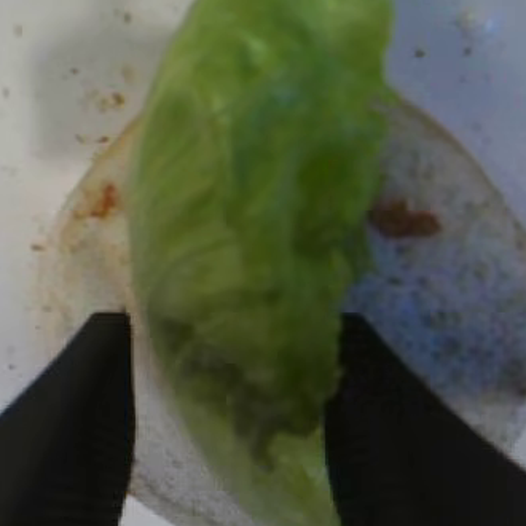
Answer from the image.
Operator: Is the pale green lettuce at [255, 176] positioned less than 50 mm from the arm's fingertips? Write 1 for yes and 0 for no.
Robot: 1
